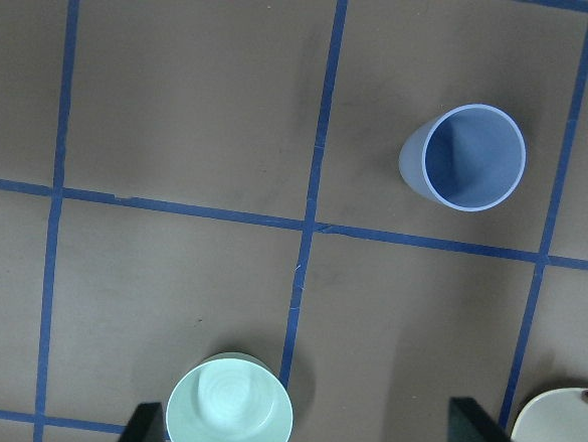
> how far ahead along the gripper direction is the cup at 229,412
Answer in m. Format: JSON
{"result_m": 0.298}
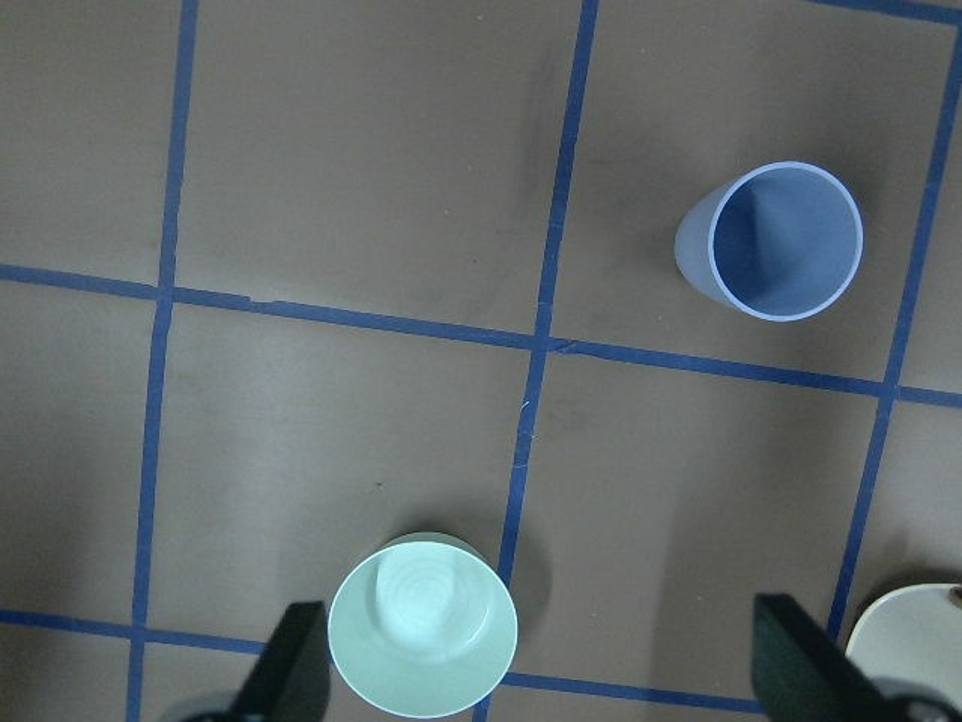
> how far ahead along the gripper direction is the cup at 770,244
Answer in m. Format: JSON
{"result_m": 0.274}
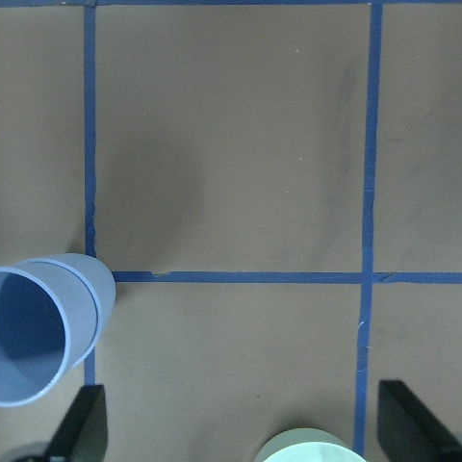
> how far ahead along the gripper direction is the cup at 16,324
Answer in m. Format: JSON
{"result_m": 0.153}
